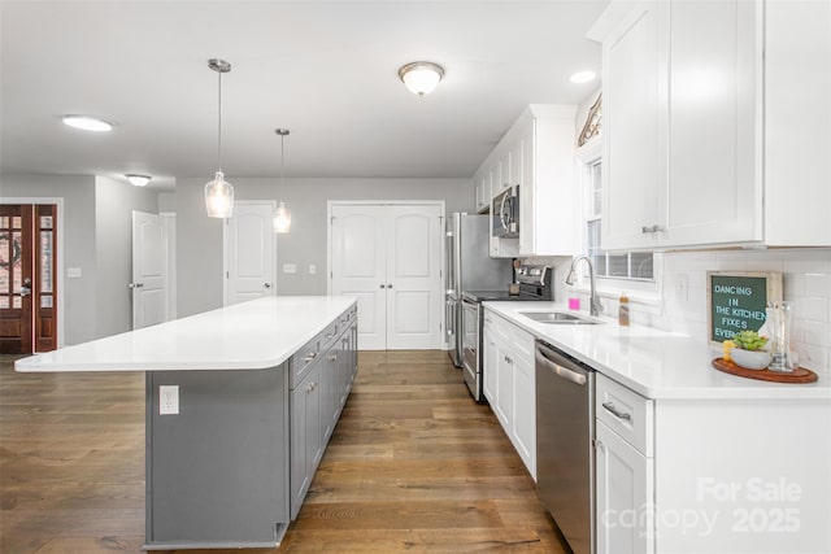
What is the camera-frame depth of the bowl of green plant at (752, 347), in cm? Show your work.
Opposite edges: (728, 353), (770, 354)
Actual span across the view ≈ 13.0 cm
Span in pixels = √((770 − 728)² + (354 − 353)²) = 42 px
Focal length ≈ 430 px
Depth = focal length × actual span ÷ span in pixels = 430 × 13.0 ÷ 42 = 133.1 cm
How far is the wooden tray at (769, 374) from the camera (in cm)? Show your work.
Opposite edges: (712, 366), (818, 378)
Actual span across the view ≈ 31.6 cm
Span in pixels = √((818 − 712)² + (378 − 366)²) = 107 px
Depth = focal length × actual span ÷ span in pixels = 430 × 31.6 ÷ 107 = 127.0 cm
